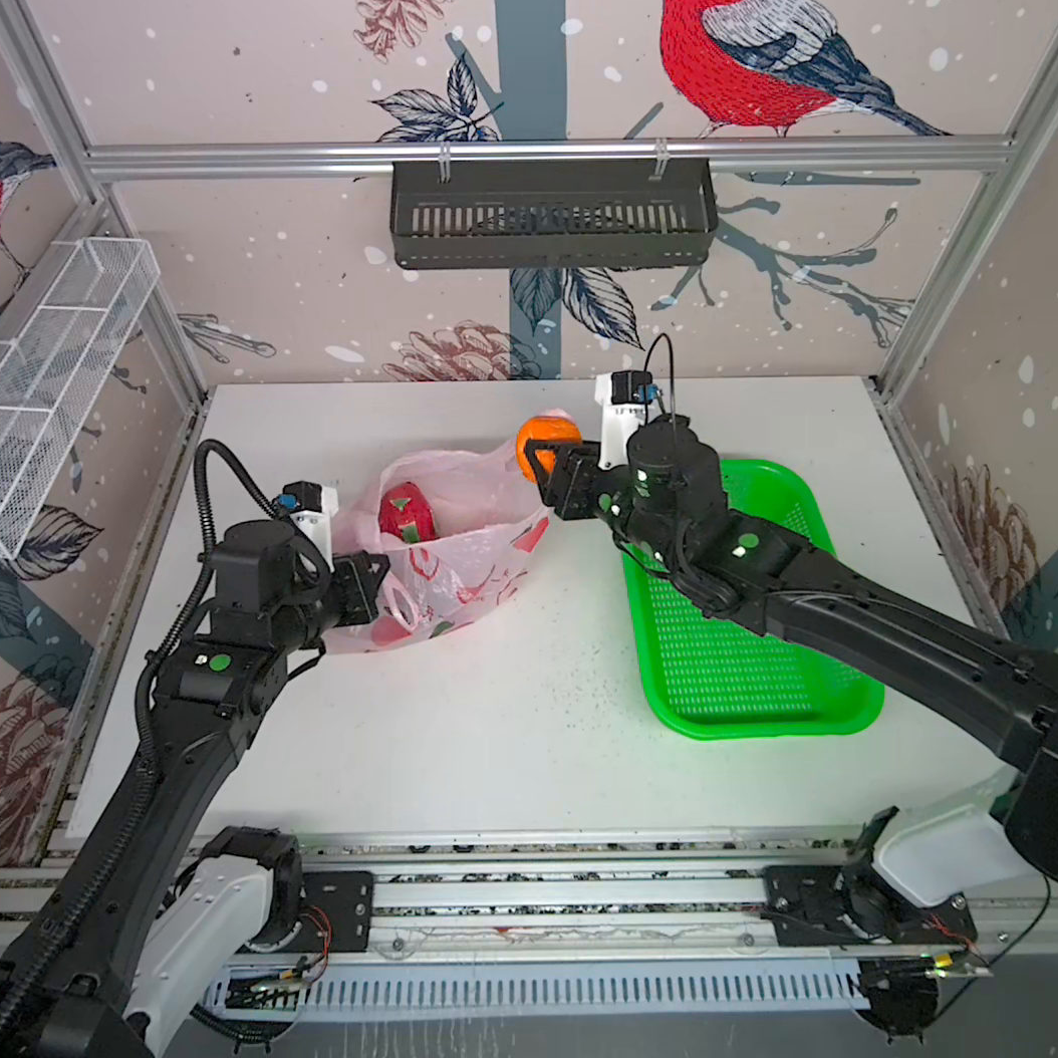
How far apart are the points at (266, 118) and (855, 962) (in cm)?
116.2
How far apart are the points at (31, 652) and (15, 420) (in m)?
0.297
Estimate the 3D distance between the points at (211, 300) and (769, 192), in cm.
86.4
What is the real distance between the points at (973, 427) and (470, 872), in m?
0.955
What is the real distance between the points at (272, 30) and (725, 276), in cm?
71.9
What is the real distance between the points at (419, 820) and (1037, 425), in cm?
90.3
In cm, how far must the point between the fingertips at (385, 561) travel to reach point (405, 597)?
4.6
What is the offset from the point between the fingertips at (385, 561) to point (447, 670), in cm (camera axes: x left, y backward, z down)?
-5.8, -11.4, 15.4
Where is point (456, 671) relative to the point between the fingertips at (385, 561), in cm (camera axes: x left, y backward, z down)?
-6.9, -11.8, 15.6
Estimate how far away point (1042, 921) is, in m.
0.710
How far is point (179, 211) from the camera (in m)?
1.043
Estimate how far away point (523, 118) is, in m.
0.963
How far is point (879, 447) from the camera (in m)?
1.173
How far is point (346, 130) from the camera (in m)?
0.969
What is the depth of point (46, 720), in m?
0.889
